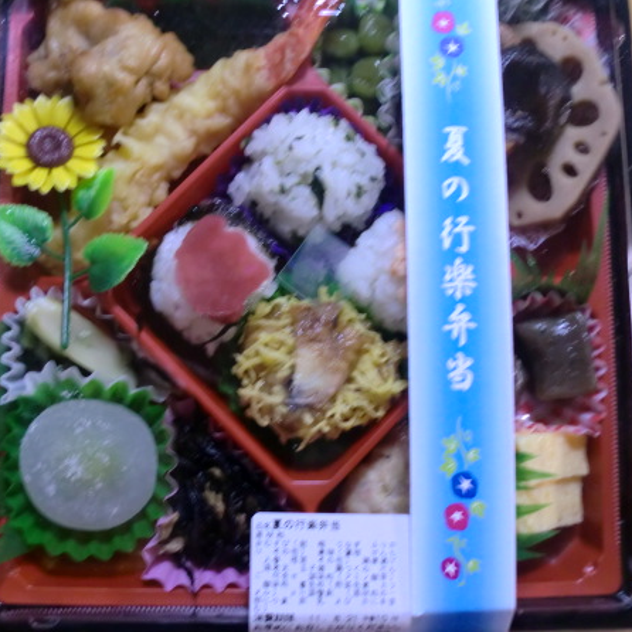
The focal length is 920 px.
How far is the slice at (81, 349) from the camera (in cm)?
32.4
